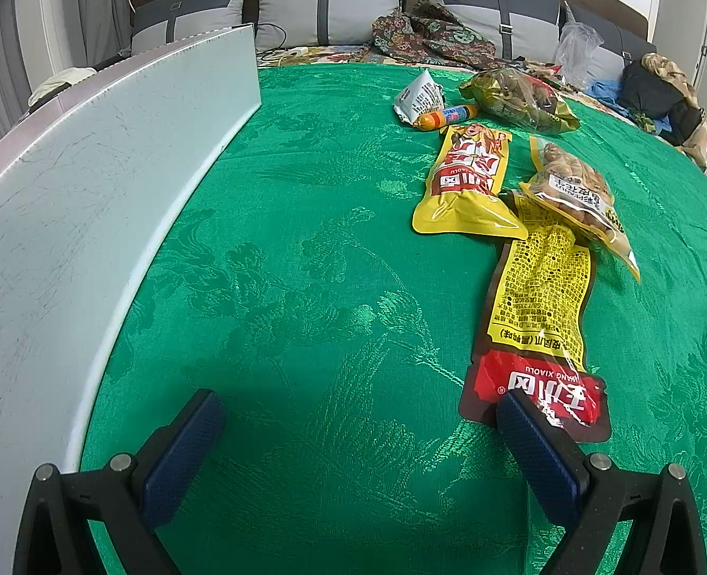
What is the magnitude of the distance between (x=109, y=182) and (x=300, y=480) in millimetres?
152

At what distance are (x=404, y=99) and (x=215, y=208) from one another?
0.639ft

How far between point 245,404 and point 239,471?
2.6cm

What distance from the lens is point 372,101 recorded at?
11.77 inches

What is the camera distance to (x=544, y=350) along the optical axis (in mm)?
113

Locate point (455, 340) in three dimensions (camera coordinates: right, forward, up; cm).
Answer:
(4.2, 12.7, -2.2)

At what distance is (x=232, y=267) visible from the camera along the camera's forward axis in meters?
0.153

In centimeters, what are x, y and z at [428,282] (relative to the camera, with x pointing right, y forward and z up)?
(3.4, 14.6, 0.2)

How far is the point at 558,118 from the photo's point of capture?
0.828 ft

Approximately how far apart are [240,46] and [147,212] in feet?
0.624

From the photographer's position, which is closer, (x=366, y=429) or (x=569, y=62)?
(x=366, y=429)

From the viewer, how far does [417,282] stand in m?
0.146

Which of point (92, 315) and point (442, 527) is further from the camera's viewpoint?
point (92, 315)

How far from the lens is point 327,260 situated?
0.507ft

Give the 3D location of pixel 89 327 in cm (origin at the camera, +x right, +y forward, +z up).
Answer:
(-11.9, 10.8, -1.7)

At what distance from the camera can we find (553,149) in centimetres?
17.3

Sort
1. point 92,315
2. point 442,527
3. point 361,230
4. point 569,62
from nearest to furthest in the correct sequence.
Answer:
point 442,527
point 92,315
point 361,230
point 569,62

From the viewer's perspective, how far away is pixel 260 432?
10.4cm

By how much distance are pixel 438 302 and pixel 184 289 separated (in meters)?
0.122

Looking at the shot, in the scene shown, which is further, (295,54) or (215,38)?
(295,54)

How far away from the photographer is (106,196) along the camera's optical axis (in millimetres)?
114

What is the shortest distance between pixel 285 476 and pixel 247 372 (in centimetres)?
4.3

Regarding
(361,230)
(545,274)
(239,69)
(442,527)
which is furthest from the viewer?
(239,69)
